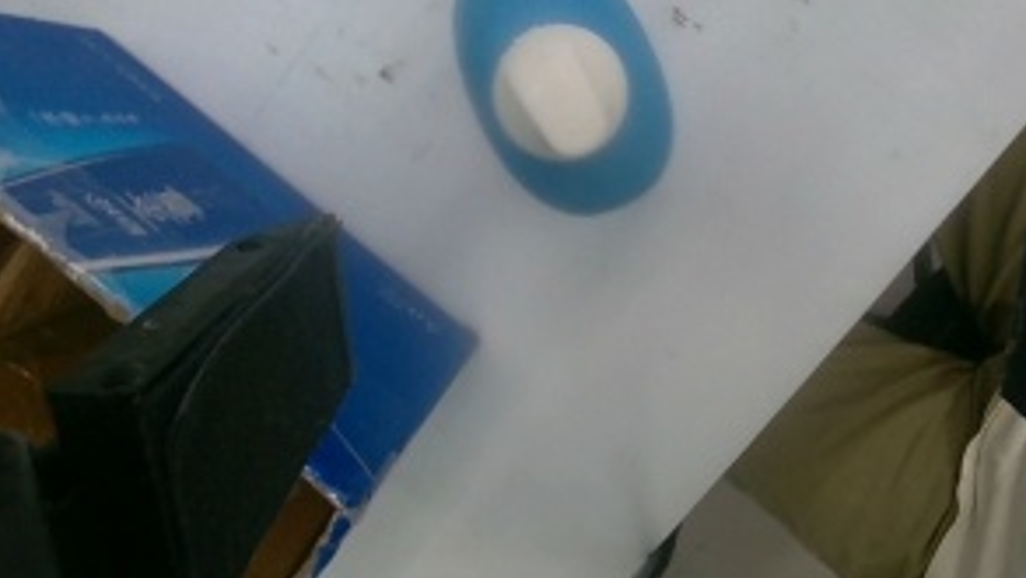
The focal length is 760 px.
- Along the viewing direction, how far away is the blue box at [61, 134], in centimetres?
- 26.8 cm.
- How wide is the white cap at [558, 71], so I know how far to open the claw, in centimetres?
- 3.2 cm.
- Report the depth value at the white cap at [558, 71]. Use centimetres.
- 17.7 cm.
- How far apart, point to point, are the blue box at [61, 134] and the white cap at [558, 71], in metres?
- 0.203 m.
